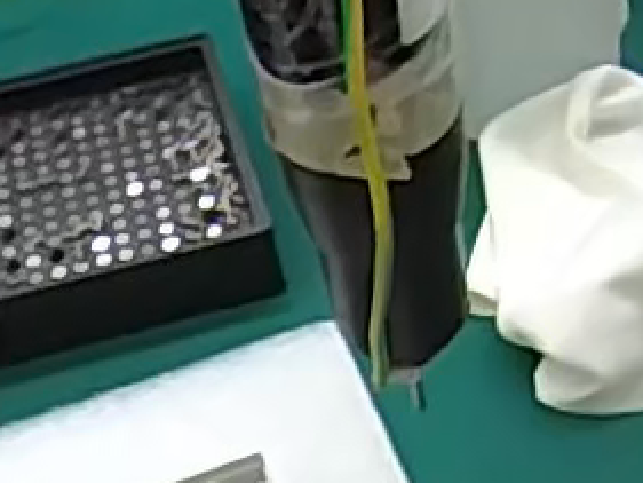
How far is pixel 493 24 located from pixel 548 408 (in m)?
0.105

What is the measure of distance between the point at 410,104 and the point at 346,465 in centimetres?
12.9

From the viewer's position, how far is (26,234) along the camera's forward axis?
39.1cm

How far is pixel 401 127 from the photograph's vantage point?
225mm

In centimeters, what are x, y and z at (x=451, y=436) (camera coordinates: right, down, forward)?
(3.1, 4.6, 33.8)

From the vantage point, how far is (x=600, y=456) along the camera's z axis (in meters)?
0.333

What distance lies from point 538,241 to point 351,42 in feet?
0.594

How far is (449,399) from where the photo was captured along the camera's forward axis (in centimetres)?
34.5

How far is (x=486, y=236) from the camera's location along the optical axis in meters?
0.380

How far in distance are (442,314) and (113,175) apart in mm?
155

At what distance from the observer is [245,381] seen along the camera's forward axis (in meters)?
0.347

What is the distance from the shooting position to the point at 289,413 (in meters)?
0.339

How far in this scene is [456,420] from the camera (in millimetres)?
341

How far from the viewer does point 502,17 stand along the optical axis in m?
0.379

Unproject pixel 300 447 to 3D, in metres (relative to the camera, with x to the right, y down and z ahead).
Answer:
(-0.005, 0.048, 0.333)

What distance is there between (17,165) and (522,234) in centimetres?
14.5

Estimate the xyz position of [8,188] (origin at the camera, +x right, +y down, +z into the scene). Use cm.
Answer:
(-8.8, -1.5, 40.5)

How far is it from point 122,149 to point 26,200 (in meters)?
0.031
